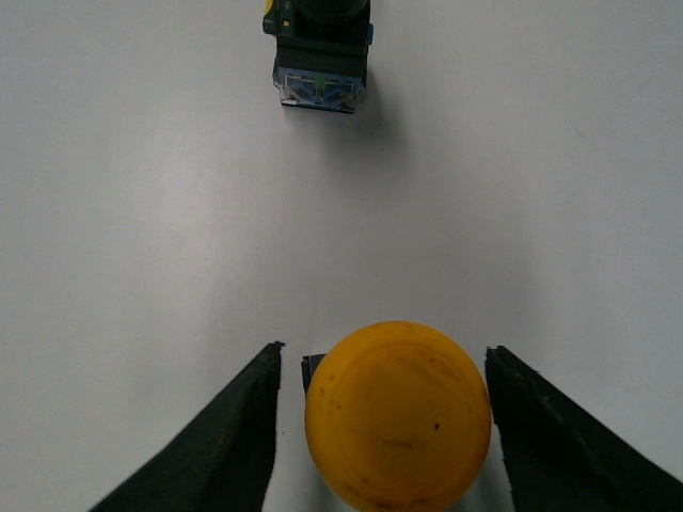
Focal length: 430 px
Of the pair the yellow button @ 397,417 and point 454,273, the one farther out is point 454,273.
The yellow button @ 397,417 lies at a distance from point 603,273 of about 5.6 inches.
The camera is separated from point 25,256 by 6.1 inches.
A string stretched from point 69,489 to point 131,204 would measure 4.0 inches.
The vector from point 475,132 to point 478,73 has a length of 1.2 inches.
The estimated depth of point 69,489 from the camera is 5.6 inches.
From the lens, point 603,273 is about 7.1 inches away.
